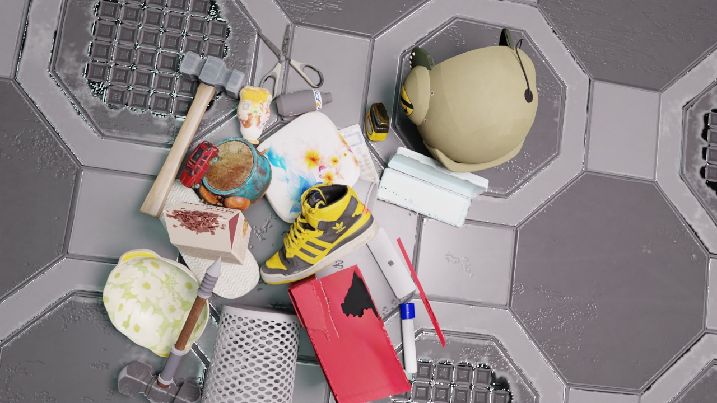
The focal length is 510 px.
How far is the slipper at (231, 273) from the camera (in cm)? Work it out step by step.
Edge pixels: (166, 199), (251, 290)
Actual span across the line of sight ~ 23.5 cm
Apparent span = sqrt((251 - 166)**2 + (290 - 199)**2) = 125 px
Distance = focal length * actual span / apparent span = 510 * 23.5 / 125 = 95.9 cm
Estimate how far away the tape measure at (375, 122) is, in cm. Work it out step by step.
Edge pixels: (377, 102), (377, 141)
Actual span across the line of sight ~ 7.8 cm
Apparent span = 141 - 102 = 39 px
Distance = focal length * actual span / apparent span = 510 * 7.8 / 39 = 102.0 cm
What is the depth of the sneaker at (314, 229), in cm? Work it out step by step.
Edge pixels: (260, 274), (370, 211)
Actual span across the line of sight ~ 22.7 cm
Apparent span = sqrt((370 - 260)**2 + (274 - 211)**2) = 127 px
Distance = focal length * actual span / apparent span = 510 * 22.7 / 127 = 91.2 cm
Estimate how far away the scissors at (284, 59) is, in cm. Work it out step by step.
Edge pixels: (258, 31), (322, 85)
Actual span across the line of sight ~ 16.8 cm
Apparent span = sqrt((322 - 258)**2 + (85 - 31)**2) = 84 px
Distance = focal length * actual span / apparent span = 510 * 16.8 / 84 = 102.0 cm
